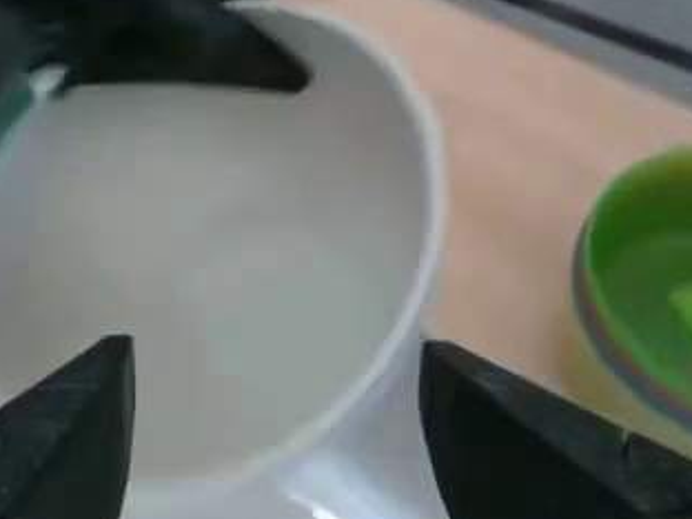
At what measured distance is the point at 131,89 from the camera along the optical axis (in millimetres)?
234

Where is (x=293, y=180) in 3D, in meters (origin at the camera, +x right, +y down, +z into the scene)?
(-0.018, -0.027, 0.242)

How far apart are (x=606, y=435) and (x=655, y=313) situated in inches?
10.02

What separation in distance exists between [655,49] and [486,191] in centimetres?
172.0

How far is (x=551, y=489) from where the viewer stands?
0.077 metres

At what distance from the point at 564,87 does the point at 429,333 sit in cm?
17.1

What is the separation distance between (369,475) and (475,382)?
1.248 feet

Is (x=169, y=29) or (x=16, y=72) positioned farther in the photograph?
(x=169, y=29)

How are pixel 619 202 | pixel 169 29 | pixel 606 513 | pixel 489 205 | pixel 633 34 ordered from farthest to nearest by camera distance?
pixel 633 34 → pixel 489 205 → pixel 619 202 → pixel 169 29 → pixel 606 513

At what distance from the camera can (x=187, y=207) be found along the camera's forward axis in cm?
24.5

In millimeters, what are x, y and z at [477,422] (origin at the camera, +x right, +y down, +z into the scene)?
(15, 19, 91)

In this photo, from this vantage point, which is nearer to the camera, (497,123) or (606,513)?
(606,513)

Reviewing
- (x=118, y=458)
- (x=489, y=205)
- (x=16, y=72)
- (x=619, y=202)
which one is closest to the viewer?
(x=118, y=458)

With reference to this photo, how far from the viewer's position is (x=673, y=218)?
32.2 centimetres

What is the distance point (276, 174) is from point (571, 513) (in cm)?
18.4

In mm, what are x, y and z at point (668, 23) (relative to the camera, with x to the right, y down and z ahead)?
(783, -588, 1936)

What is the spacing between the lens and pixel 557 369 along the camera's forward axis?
325 millimetres

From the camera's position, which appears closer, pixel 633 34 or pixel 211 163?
pixel 211 163

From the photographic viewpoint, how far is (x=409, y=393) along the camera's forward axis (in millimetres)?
486

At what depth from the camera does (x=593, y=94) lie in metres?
0.411

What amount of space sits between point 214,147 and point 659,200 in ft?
0.603

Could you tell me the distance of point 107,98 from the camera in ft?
0.762

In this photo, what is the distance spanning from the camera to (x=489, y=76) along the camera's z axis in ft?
1.373
